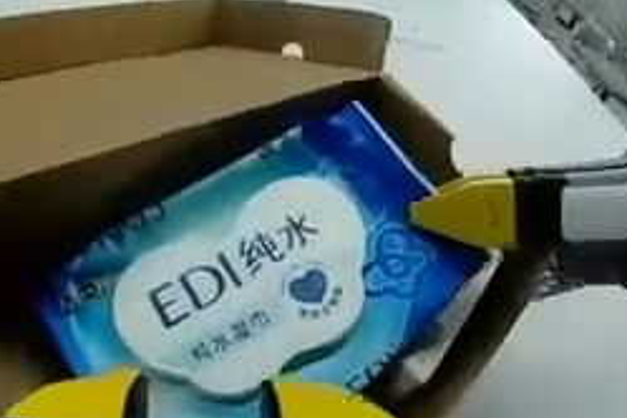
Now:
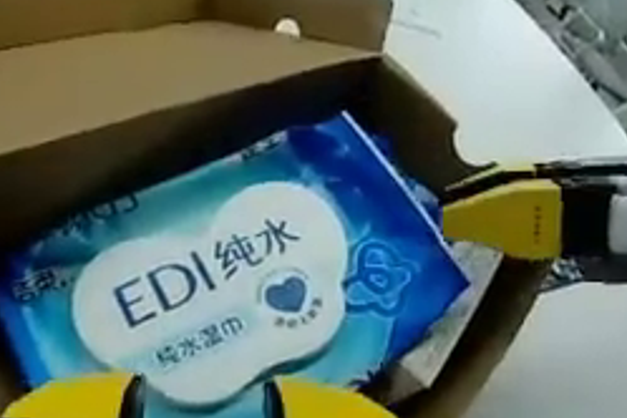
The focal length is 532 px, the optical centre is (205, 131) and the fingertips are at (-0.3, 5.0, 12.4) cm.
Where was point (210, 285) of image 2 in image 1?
[237, 282]
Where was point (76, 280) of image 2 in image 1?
[115, 288]
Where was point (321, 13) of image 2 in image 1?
[323, 36]
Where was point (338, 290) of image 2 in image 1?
[358, 277]
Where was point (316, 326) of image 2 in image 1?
[337, 314]
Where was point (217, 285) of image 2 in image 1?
[244, 282]
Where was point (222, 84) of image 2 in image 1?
[234, 105]
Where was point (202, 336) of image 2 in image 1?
[232, 331]
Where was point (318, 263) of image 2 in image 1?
[337, 253]
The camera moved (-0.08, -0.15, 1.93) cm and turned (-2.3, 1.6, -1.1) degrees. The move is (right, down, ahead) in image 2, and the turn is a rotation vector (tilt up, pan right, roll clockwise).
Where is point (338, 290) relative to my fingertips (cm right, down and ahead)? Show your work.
Same point in image 1: (358, 277)
Lens distortion: too large to triangulate
Depth by eye: about 19.3 cm
Right of the camera: about 5.1 cm
Down from the camera: about 6.1 cm
Offset = (right, down, depth) - fingertips = (5.1, 6.1, 19.3) - (-0.3, 5.0, 12.4) = (5.4, 1.1, 6.9) cm
Would closing now pinch that exact spot? no
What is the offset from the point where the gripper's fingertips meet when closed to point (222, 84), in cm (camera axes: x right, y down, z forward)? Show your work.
Same point in image 1: (234, 105)
Lens distortion: small
Without the rotation = (234, 105) rotated by (2.3, -1.6, 1.1) degrees = (220, 84)
Shift in x = 220 - 222 = -2 px, too small to triangulate
Depth by eye: about 22.8 cm
Right of the camera = (x - centre x) * depth / focal length = (222 - 205) * 22.8 / 532 = 0.7 cm
Down from the camera = (y - centre y) * depth / focal length = (84 - 131) * 22.8 / 532 = -2.0 cm
Offset = (right, down, depth) - fingertips = (0.7, -2.0, 22.8) - (-0.3, 5.0, 12.4) = (1.0, -7.0, 10.4) cm
Would closing now pinch that exact spot? no
